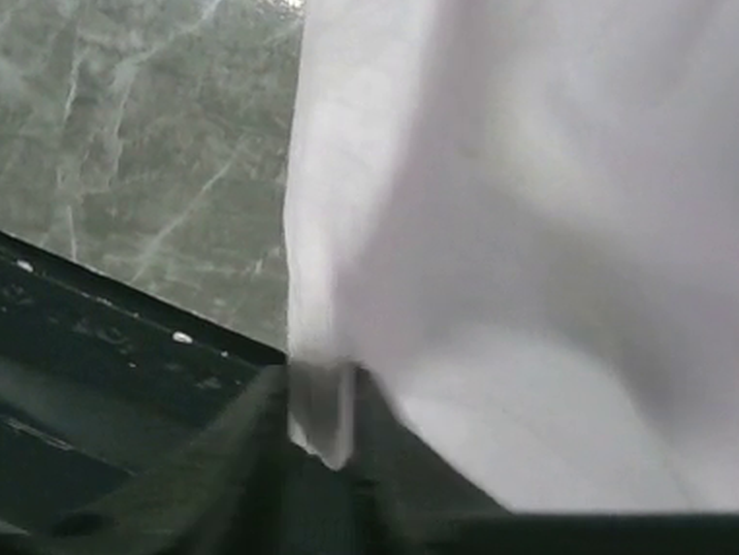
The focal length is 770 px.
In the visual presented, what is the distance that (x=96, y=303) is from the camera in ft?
0.74

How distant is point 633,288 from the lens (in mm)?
185

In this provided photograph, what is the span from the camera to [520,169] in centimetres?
17.8

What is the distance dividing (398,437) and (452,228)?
8.9 centimetres

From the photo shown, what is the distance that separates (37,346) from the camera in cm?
23.7

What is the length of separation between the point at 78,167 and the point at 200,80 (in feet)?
0.15

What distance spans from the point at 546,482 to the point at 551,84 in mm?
113

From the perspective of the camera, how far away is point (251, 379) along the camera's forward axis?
0.749 feet

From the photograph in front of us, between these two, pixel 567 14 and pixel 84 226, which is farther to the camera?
pixel 84 226

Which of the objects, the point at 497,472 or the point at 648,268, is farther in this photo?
the point at 497,472

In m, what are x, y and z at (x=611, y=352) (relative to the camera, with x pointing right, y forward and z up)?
(0.062, 0.195, -0.019)

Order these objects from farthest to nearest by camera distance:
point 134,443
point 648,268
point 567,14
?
1. point 134,443
2. point 648,268
3. point 567,14

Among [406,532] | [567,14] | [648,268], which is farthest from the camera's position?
[648,268]

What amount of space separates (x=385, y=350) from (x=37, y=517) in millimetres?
159

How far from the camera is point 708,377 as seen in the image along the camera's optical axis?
19.3 centimetres

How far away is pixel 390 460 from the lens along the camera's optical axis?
9.6 centimetres

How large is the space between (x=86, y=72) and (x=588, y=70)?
0.402 ft

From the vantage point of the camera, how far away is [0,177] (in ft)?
0.70

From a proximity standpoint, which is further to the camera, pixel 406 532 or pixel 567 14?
pixel 567 14

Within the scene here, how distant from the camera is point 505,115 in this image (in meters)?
0.17

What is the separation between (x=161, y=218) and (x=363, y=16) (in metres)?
0.08

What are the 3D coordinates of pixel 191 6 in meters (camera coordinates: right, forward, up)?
(-0.042, 0.179, 0.064)

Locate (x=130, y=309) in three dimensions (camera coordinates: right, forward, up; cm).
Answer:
(-7.2, 22.6, -1.0)
